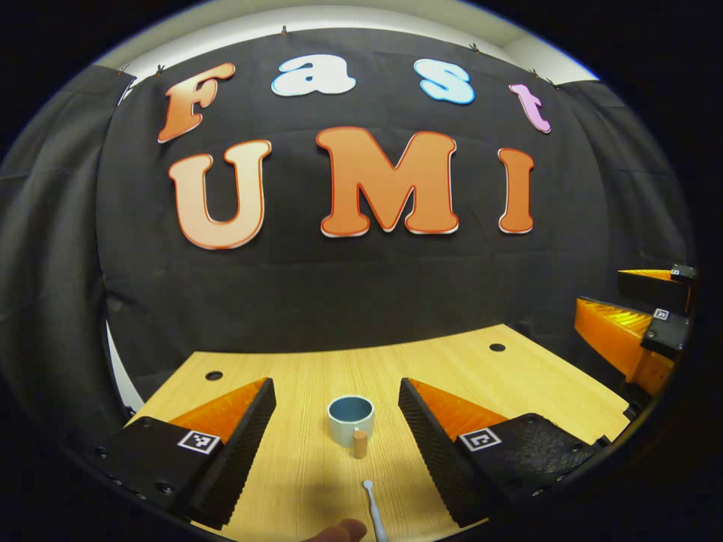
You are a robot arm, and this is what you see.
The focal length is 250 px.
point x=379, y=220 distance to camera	666 mm.
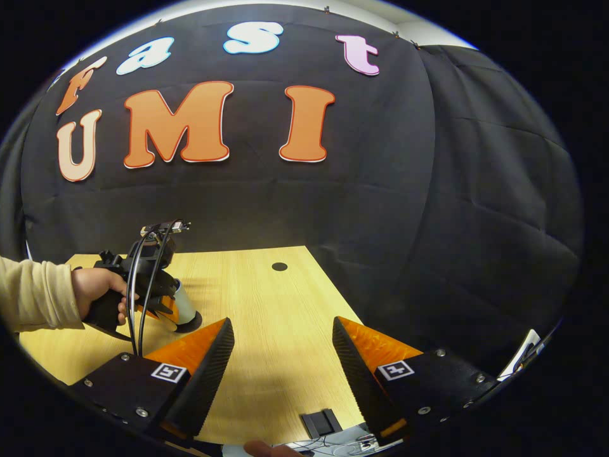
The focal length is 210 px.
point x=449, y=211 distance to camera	623 mm.
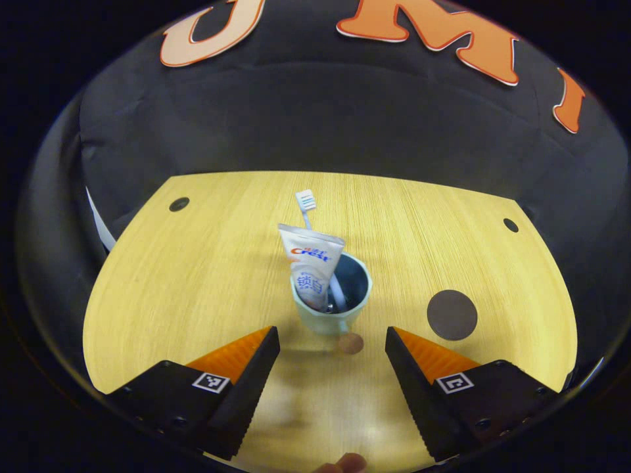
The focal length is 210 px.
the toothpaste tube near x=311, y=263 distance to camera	170 mm.
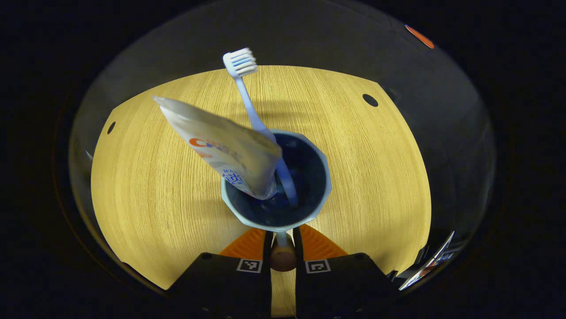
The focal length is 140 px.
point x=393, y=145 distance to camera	227 mm.
